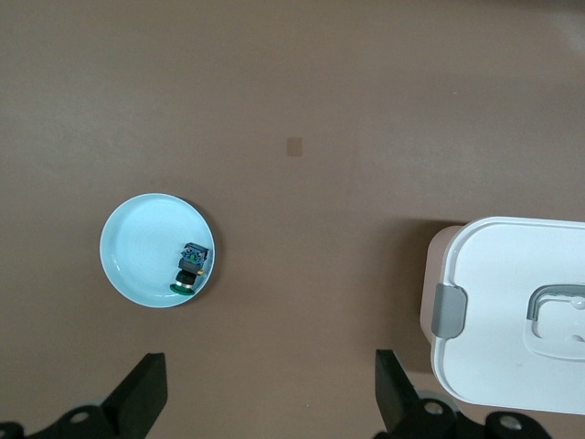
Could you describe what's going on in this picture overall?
The camera looks down on a plain brownish surface with a round, pale blue plate on the left and a small dark object resting on it. On the right is a container with a white lid and grey clasps, partly cut off by the edge of the photo. Two black gripper fingers reach in from the bottom.
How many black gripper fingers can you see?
There are two black gripper fingers.
The spot at pixel [275, 128] is how far from the camera?
about 56.4 centimeters
I need the actual distance from the plate at [137, 251] to the spot at pixel [143, 103], not the on-screen one.
about 24.0 centimeters
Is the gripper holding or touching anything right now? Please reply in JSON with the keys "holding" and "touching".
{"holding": null, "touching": null}
How far is the spot at pixel [461, 149] from where the picture was taken?
about 56.2 centimeters
does the plate at [137, 251] sit further than 32 centimeters away from the lens
yep
